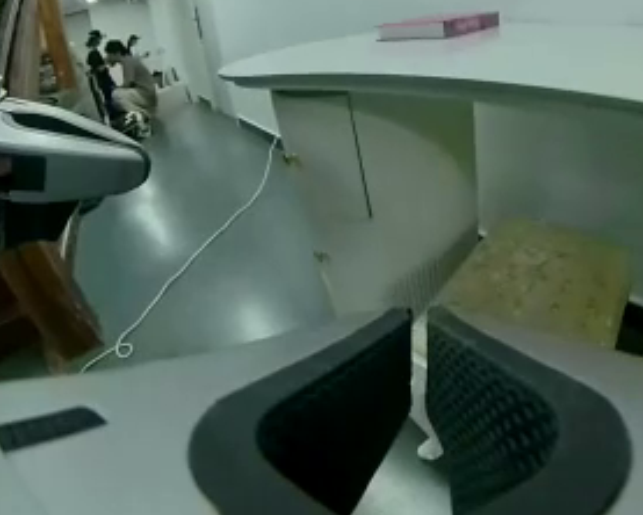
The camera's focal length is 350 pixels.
How far does point (244, 182) lie from the point of view of this shot (inches)?
About 86.9 inches.
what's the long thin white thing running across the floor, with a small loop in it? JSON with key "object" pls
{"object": "cable"}
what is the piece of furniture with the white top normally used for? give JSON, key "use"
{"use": "working at or putting things on"}
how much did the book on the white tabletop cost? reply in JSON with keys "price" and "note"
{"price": null, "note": "can't tell the price from the photo"}
Looking at this photo, what's the depth of point (344, 305) (inches)?
About 32.7 inches.
Tell me the distance from the viewpoint to the spot seen at (558, 274). [inches]
About 18.3 inches.
